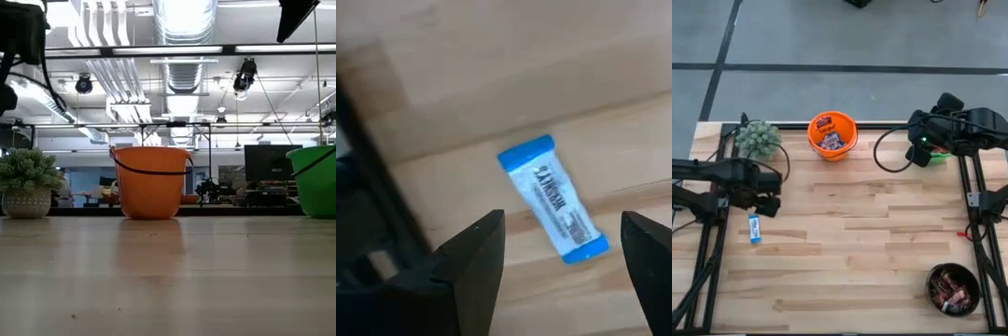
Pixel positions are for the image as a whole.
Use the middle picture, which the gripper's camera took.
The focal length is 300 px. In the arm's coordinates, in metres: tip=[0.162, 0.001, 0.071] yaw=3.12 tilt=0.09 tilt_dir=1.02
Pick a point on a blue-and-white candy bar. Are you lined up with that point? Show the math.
Blue-and-white candy bar: pixel (553, 198)
Going straight down, the gripper lands at: (559, 143)
Gap right in the picture ≈ -0.003 m
Gap up in the picture ≈ -0.033 m
Picture right, in the arm's axes = (cos(yaw), sin(yaw)) = (cos(3.12), sin(3.12)) = (-1.000, 0.022)
Picture up, in the arm's axes = (-sin(yaw), cos(yaw)) = (-0.022, -1.000)
Move = gap right * picture right + gap up * picture up = -0.003 * (-1.000, 0.022) + (-0.033) * (-0.022, -1.000) = (0.004, 0.033) m
Goal = tip + move = (0.162, 0.001) + (0.004, 0.033) = (0.166, 0.034) m
Length of the move = sqrt(0.004^2 + 0.033^2) = 0.033 m
Lined up (within 0.02 m)? 0.033 >= 0.02, so no
